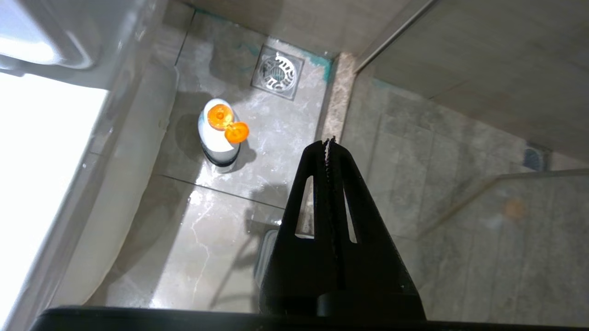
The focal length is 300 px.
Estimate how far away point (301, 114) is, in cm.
68.7
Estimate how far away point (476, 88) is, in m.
0.648
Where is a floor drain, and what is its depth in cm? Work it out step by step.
Position in the image: (276, 71)
Opposite edges: (256, 64), (298, 80)
Size in the image = sqrt((298 - 256)^2 + (80 - 64)^2) = 45 px
True size: about 10.3 cm
Depth = focal length * true size / size in the image = 300 * 10.3 / 45 = 68.7 cm
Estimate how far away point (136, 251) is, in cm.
56.2
